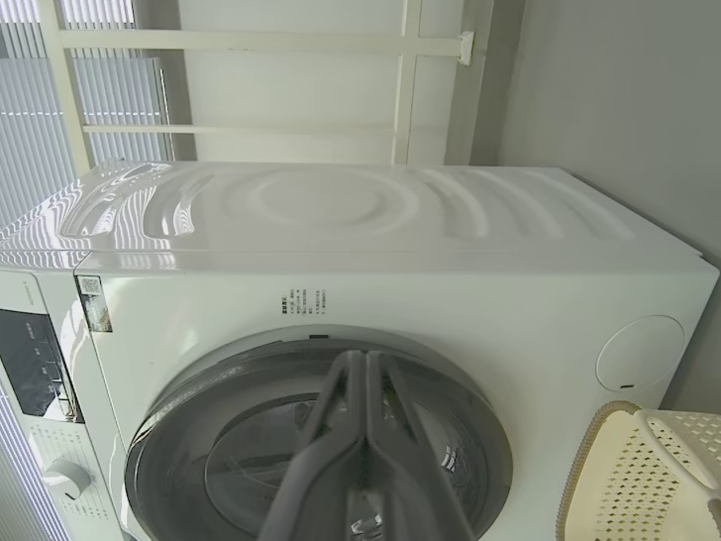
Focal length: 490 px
Q: I'd like to know which is nearer the camera: point x=157, y=136 or point x=10, y=536.
A: point x=157, y=136
Q: Tell me the distance between the camera and point x=199, y=300.
A: about 47.3 centimetres
Q: camera to point x=446, y=132 distance pls
A: about 128.3 centimetres
Q: If I'm looking through this camera, how far away is point x=321, y=103?
A: about 119.4 centimetres
Q: Estimate the real-world distance between point x=321, y=103 and point x=179, y=114.
A: about 34.3 centimetres
